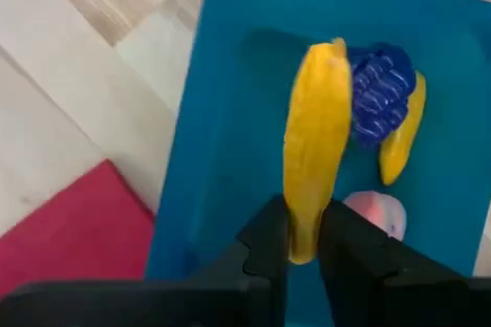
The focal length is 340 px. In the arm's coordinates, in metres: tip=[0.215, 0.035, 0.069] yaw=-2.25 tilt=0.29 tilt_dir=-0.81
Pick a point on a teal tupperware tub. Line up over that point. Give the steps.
Teal tupperware tub: at (248, 156)
Going straight down, the gripper lands at: (281, 168)
Error right in the picture ≈ -0.018 m
Error up in the picture ≈ 0.007 m
Picture right, in the arm's axes = (cos(yaw), sin(yaw)) = (cos(-2.25), sin(-2.25)) = (-0.628, -0.778)
Picture up, in the arm's axes = (-sin(yaw), cos(yaw)) = (0.778, -0.628)
Move = error right × picture right + error up × picture up = -0.018 × (-0.628, -0.778) + 0.007 × (0.778, -0.628) = (0.017, 0.010) m
New position = tip + move = (0.215, 0.035) + (0.017, 0.010) = (0.232, 0.045) m
Distance to move = √(0.017² + 0.010²) = 0.01972 m
Lined up before the move (within 0.02 m)? 0.01972 < 0.02, so yes
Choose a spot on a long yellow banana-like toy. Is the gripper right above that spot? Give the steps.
Long yellow banana-like toy: at (315, 135)
Going straight down, the gripper lands at: (281, 168)
Error right in the picture ≈ -0.001 m
Error up in the picture ≈ 0.024 m
Picture right, in the arm's axes = (cos(yaw), sin(yaw)) = (cos(-2.25), sin(-2.25)) = (-0.628, -0.778)
Picture up, in the arm's axes = (-sin(yaw), cos(yaw)) = (0.778, -0.628)
Move = error right × picture right + error up × picture up = -0.001 × (-0.628, -0.778) + 0.024 × (0.778, -0.628) = (0.019, -0.014) m
New position = tip + move = (0.215, 0.035) + (0.019, -0.014) = (0.234, 0.021) m
Distance to move = √(0.019² + (-0.014)²) = 0.024 m
Lined up (within 0.02 m)? 0.024 ≥ 0.02, so no
